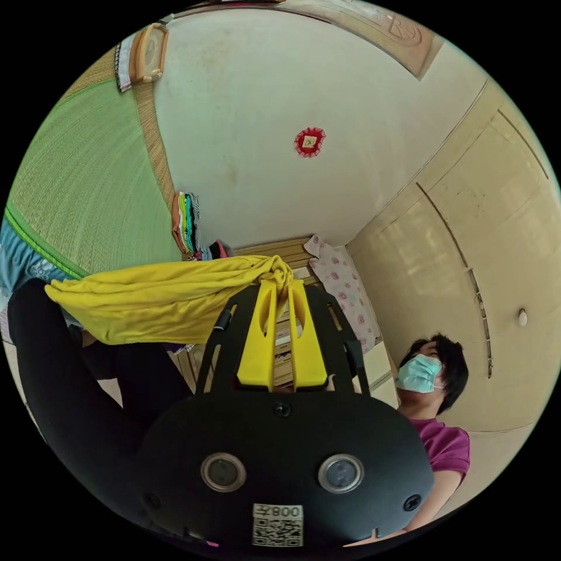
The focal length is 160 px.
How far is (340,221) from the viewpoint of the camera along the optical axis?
8.283ft

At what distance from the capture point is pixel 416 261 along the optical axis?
199.9 cm

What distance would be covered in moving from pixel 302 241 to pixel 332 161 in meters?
1.381

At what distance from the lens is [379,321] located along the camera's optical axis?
2797 mm

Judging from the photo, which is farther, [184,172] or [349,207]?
[349,207]

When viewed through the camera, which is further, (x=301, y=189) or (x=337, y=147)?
(x=301, y=189)

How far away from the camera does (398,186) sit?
188.1 cm

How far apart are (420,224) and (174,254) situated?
9.961 feet

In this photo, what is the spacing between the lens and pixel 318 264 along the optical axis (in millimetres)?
2458

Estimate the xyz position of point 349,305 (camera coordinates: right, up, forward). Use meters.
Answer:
(0.974, -0.297, 2.272)

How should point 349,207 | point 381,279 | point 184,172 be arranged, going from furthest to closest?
point 381,279, point 349,207, point 184,172

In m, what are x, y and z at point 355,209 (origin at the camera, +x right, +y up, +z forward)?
(1.142, 1.196, 2.281)

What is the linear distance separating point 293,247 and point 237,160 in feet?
5.221

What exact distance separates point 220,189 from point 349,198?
1717 millimetres

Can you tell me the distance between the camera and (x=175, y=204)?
1.127 meters

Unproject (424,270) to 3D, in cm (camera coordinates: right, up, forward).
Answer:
(211.8, 22.6, 189.7)

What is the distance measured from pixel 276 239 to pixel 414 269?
2256 millimetres

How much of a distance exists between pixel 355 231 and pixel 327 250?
87.5 centimetres

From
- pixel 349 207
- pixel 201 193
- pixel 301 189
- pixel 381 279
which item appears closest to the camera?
pixel 201 193

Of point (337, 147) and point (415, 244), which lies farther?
point (415, 244)

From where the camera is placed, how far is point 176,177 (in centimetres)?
108.5

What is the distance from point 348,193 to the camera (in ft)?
6.327

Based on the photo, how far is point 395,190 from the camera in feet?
6.454
